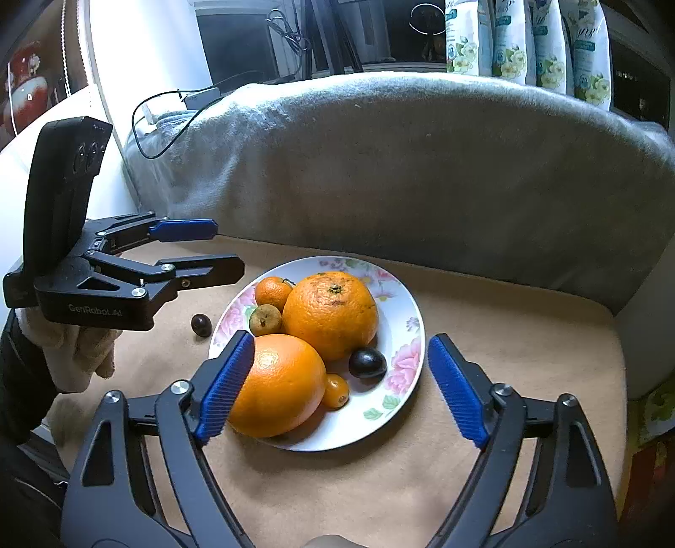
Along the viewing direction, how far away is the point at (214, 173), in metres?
Estimated at 0.267 metres.

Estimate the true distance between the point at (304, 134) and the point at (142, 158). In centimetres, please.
About 36.6 centimetres.

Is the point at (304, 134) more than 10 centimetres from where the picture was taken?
yes

